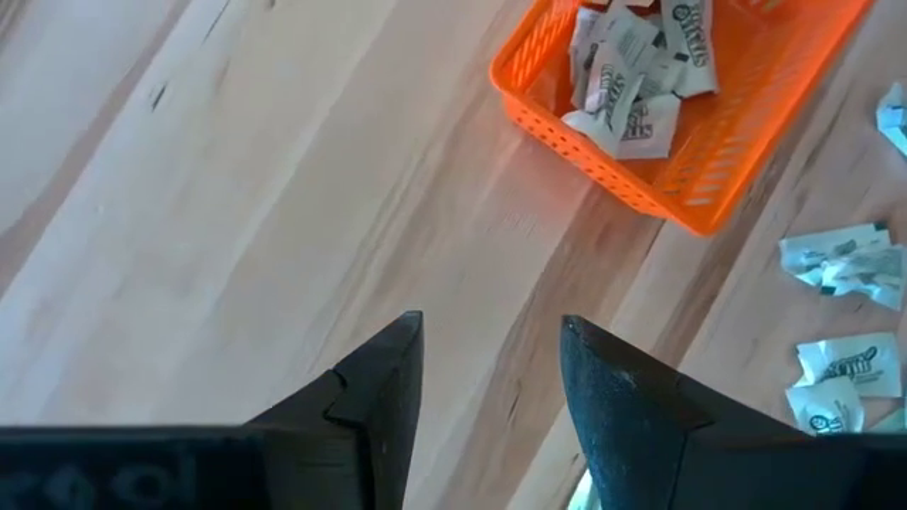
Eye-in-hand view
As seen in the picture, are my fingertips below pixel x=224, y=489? No.
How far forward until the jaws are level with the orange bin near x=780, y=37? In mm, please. About 164 mm.
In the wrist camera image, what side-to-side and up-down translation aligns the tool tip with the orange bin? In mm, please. 156 mm to the right and 83 mm up, roughly.
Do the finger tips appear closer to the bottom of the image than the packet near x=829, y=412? No.
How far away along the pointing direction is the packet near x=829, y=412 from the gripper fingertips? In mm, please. About 100 mm, forward only.
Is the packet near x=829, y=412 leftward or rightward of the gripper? Right, that's it.
